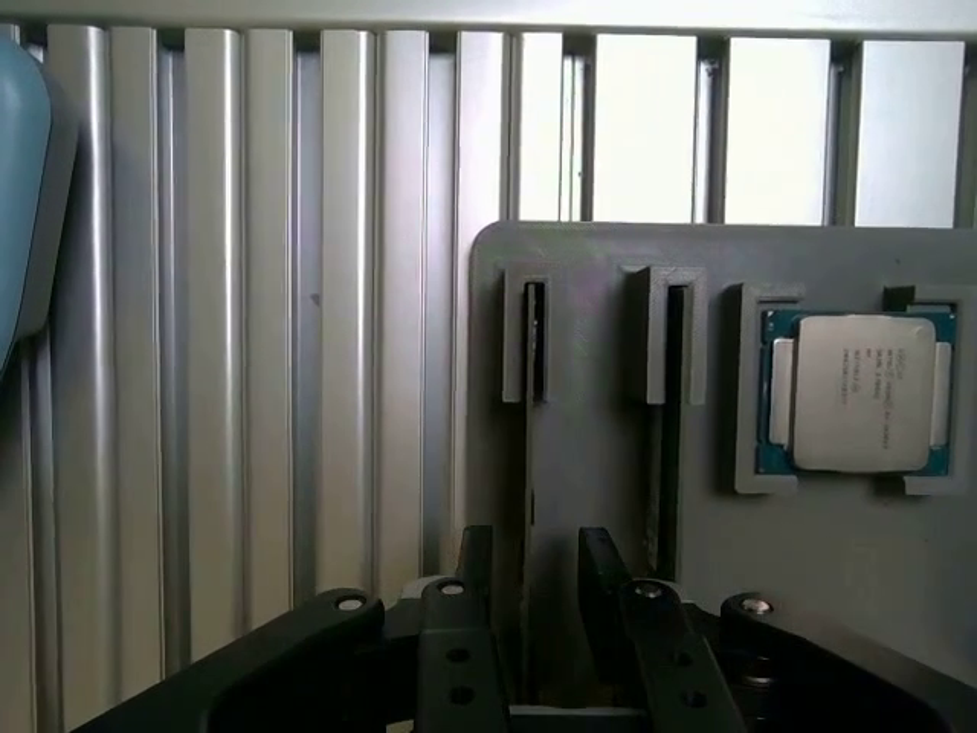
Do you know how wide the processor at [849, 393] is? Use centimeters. 5.2 centimeters.
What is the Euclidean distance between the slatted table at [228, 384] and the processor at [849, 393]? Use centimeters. 17.8 centimeters.
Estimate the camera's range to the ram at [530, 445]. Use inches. 5.9 inches.
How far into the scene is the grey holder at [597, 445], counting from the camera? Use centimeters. 17.6 centimeters.
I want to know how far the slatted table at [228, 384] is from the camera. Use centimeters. 18.3 centimeters.
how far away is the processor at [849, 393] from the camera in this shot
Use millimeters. 160 millimeters.
